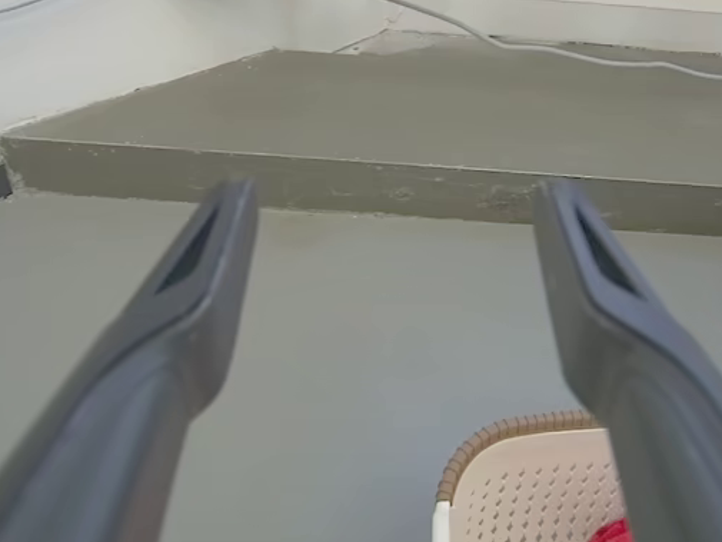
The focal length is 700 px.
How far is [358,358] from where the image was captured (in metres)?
0.678

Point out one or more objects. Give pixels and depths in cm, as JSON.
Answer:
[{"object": "basket", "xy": [513, 516], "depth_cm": 49.5}]

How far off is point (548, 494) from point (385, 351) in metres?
0.233

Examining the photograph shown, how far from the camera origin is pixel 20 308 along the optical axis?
696mm

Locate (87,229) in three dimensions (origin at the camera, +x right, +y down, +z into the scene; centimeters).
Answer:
(-30.1, -4.7, 77.5)

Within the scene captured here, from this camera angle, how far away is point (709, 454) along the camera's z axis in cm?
7.2

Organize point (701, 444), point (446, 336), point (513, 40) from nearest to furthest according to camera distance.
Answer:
point (701, 444) < point (446, 336) < point (513, 40)

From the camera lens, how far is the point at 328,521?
0.571 meters

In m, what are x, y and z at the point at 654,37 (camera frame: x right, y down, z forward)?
(0.429, -0.340, 0.979)

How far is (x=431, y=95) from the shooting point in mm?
869

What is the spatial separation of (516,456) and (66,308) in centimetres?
46.1

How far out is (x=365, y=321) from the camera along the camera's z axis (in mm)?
707

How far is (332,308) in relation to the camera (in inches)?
28.25

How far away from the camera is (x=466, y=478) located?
1.502ft

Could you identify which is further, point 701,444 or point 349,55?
point 349,55

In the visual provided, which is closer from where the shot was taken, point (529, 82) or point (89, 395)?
point (89, 395)

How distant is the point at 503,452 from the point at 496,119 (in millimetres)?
485

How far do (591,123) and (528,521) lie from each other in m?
0.510
